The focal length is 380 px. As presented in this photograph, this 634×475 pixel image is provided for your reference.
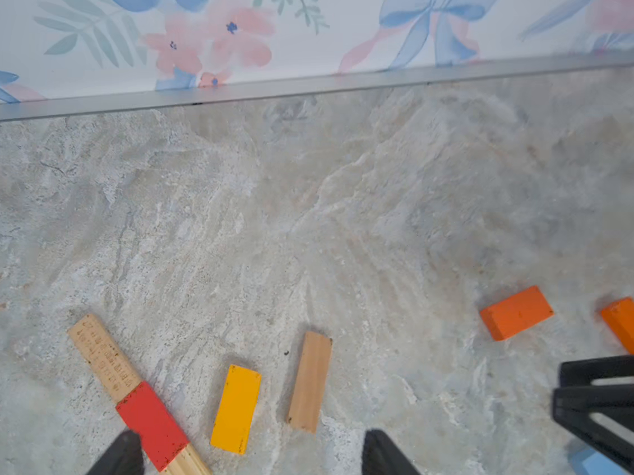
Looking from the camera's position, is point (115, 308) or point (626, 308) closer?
point (115, 308)

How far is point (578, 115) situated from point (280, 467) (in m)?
0.504

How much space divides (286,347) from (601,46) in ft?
1.871

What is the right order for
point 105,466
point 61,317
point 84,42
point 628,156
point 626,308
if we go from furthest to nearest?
point 628,156 > point 626,308 > point 84,42 > point 61,317 > point 105,466

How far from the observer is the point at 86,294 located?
0.318 m

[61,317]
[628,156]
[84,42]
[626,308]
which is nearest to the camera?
[61,317]

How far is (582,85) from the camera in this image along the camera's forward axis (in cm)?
53.0

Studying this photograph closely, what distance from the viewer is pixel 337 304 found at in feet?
1.200

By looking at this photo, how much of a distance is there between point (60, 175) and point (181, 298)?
180 mm

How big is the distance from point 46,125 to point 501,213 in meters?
0.499

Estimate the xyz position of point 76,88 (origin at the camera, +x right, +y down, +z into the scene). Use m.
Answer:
(-0.279, -0.162, 0.395)

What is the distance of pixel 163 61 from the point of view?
0.401 m

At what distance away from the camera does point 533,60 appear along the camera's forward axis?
53.8cm

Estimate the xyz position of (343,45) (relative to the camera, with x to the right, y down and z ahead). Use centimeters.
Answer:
(2.8, -21.3, 45.5)

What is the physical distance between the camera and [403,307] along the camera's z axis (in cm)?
37.8

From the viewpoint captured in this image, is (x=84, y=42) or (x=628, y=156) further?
(x=628, y=156)

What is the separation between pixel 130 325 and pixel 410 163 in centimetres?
33.1

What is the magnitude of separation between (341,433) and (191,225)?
0.223m

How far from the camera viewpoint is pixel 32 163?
349 millimetres

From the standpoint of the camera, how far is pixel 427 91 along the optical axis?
19.04 inches

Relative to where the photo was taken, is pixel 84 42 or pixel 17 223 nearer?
pixel 17 223

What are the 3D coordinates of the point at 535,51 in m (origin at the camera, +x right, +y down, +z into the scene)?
(0.281, -0.230, 0.549)

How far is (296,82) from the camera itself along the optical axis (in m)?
0.453
